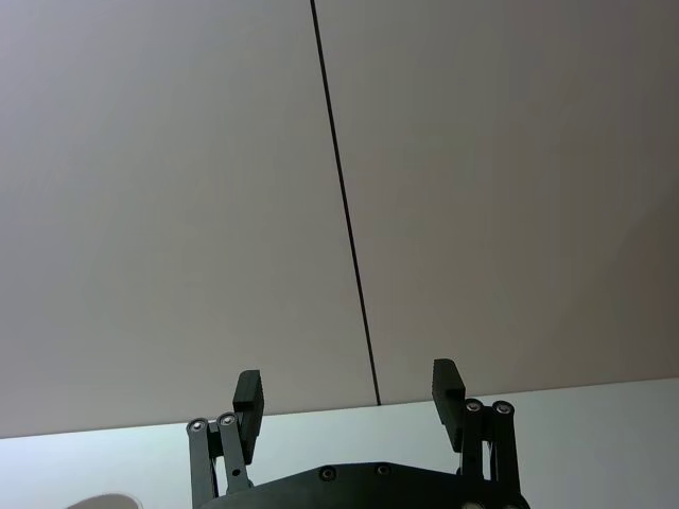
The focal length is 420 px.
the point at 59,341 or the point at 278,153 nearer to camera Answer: the point at 278,153
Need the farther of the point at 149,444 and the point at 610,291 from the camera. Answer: the point at 149,444
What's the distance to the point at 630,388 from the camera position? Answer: 0.495 meters
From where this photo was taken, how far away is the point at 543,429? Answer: 0.464 meters
